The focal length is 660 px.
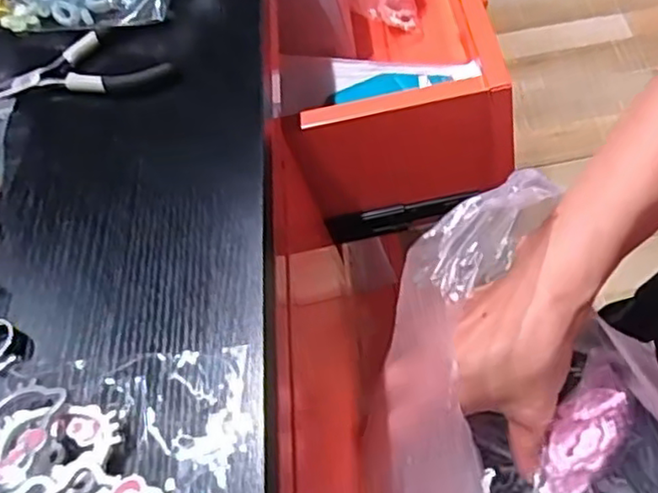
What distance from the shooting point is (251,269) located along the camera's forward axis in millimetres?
306

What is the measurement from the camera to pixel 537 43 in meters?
1.323

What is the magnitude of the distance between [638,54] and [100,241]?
124.2 cm

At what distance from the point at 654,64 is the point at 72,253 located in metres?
1.234

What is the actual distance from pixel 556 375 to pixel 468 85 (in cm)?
18.0

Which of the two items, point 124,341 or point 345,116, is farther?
point 345,116

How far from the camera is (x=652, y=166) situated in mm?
342

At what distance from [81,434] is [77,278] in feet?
0.258

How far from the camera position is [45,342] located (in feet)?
1.012

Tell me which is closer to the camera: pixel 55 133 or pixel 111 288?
pixel 111 288

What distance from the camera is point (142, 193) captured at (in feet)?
1.132

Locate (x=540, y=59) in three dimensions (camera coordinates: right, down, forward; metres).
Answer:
(0.444, -0.395, 1.301)

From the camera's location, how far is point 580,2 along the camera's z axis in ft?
4.438

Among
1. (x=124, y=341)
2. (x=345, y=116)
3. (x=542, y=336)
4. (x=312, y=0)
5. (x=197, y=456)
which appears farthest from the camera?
(x=312, y=0)

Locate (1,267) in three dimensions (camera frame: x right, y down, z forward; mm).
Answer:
(-146, 7, 339)

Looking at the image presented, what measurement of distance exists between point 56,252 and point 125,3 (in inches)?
6.40

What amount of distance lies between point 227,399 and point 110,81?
0.655 feet

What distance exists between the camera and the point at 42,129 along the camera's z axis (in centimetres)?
38.7

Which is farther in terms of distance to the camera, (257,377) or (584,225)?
(584,225)

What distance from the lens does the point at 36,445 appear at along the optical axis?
0.862 ft

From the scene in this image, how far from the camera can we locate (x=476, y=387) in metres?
0.365

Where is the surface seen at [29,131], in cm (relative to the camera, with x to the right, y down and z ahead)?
(-15.8, -6.5, 38.8)

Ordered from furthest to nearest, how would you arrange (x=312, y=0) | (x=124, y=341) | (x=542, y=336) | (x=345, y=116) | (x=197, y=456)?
(x=312, y=0), (x=345, y=116), (x=542, y=336), (x=124, y=341), (x=197, y=456)
